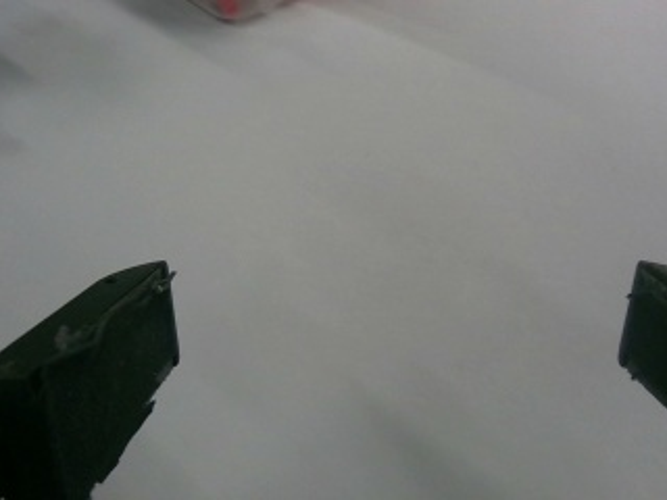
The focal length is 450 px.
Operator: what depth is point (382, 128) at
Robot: approximately 25.0 centimetres
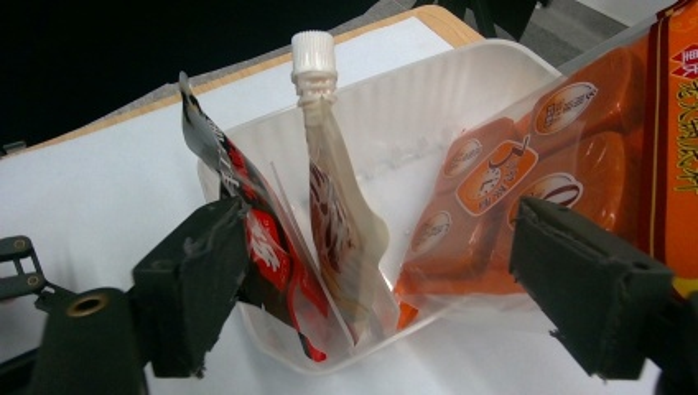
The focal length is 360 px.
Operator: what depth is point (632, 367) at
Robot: approximately 6.7 centimetres
